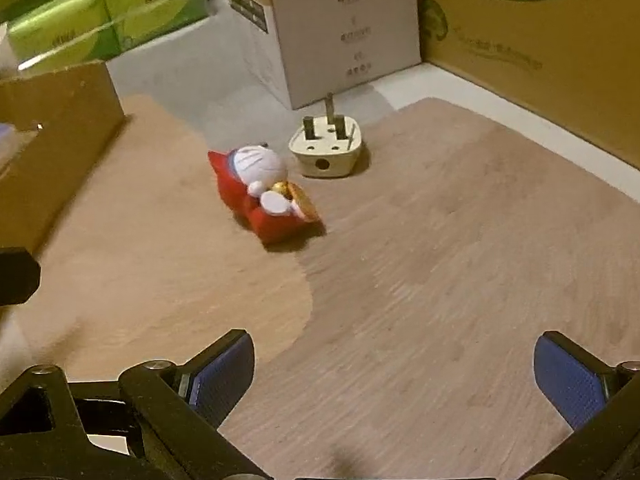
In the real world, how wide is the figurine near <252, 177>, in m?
0.042 m
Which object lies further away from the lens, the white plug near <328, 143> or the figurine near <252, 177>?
The white plug
